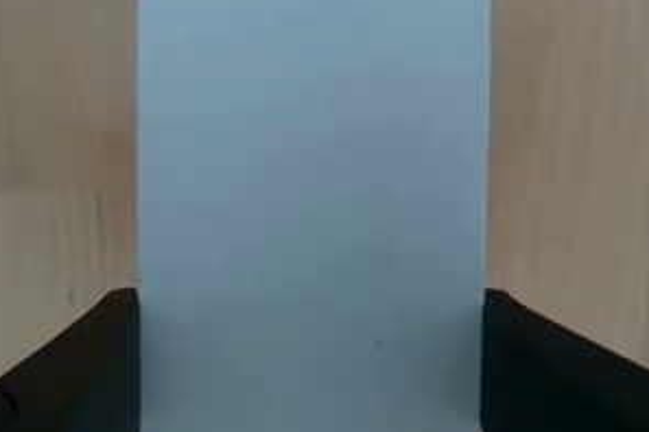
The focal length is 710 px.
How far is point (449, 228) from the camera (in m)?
0.10
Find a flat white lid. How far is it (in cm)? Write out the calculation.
Location: (311, 127)
Opposite edges: (138, 191), (486, 191)
Apparent size = 486 − 138 = 348 px
Physical size ≈ 4.6 cm
Depth = focal length × physical size ÷ apparent size = 710 × 4.6 ÷ 348 = 9.4 cm
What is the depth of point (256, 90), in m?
0.10
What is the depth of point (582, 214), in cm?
17.3
